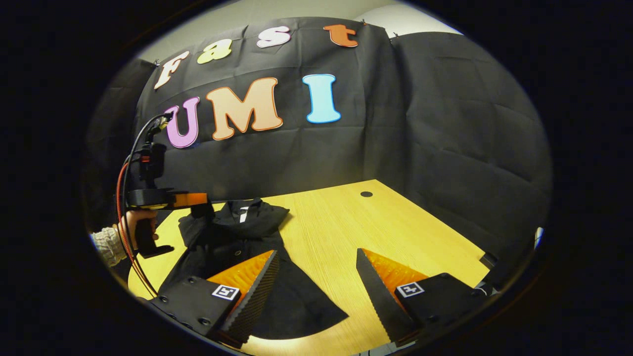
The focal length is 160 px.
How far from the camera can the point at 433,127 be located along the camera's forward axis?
632 mm

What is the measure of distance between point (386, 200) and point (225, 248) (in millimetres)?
584

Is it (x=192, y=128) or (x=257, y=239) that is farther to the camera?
(x=192, y=128)

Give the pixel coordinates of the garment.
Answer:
(233,237)

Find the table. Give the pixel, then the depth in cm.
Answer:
[346, 222], 48.5 cm

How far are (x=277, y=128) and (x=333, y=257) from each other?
643 mm

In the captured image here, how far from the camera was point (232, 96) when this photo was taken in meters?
0.577

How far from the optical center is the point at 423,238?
0.361m

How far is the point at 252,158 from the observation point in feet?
2.396

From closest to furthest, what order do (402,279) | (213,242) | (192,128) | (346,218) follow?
1. (402,279)
2. (213,242)
3. (346,218)
4. (192,128)

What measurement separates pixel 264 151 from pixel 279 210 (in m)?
0.358

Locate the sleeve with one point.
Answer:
[191,224]

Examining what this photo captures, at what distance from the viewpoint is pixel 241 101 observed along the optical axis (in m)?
0.597

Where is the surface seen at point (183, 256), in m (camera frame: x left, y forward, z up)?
(0.361, 0.308, -0.200)

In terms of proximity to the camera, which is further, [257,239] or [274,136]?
[274,136]

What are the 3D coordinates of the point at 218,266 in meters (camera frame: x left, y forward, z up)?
(0.226, 0.306, -0.200)

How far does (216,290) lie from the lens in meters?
0.062

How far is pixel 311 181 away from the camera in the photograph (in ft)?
2.625

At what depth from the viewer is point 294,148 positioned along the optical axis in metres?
0.730

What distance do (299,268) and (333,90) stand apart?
807mm
